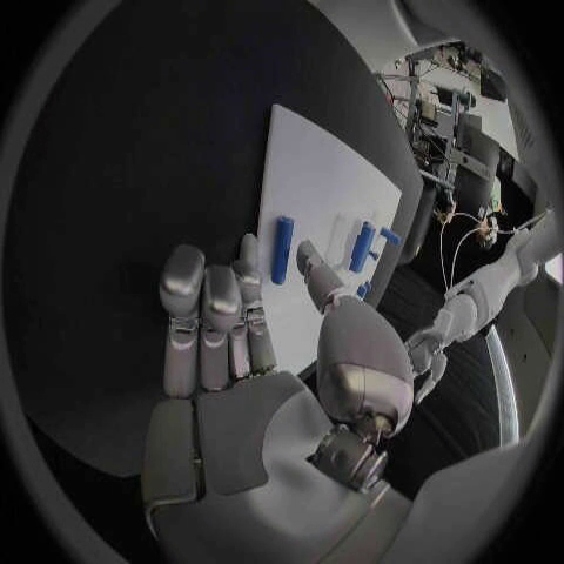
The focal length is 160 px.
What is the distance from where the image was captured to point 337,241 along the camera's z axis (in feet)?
0.657

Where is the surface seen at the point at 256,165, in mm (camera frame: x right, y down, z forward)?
(-16, -70, 106)

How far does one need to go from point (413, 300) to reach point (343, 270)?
2224 mm

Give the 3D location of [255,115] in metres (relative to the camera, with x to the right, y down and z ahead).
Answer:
(-0.015, -0.093, 0.087)

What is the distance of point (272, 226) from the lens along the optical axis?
132mm

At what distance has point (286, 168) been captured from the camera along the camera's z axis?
4.49 inches

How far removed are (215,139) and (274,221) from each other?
0.070 m

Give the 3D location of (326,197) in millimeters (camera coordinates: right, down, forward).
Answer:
(51, -70, 153)

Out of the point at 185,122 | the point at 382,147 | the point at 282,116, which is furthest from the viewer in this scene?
the point at 382,147

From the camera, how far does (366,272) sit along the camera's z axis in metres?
0.325

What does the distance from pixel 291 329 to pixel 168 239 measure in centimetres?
19.2

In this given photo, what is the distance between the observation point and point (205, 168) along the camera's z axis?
87mm

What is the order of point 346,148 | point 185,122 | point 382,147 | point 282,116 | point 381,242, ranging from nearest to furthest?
point 185,122 < point 282,116 < point 346,148 < point 382,147 < point 381,242

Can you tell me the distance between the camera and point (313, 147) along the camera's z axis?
0.385 ft

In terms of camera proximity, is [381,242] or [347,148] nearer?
[347,148]

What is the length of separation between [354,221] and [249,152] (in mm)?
167

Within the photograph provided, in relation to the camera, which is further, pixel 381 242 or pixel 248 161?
pixel 381 242

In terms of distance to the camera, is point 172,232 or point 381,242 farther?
point 381,242

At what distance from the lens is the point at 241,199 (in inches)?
4.42

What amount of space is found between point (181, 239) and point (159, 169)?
4.2cm

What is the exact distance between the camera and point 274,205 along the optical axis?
0.124 m

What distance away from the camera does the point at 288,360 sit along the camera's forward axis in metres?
0.286
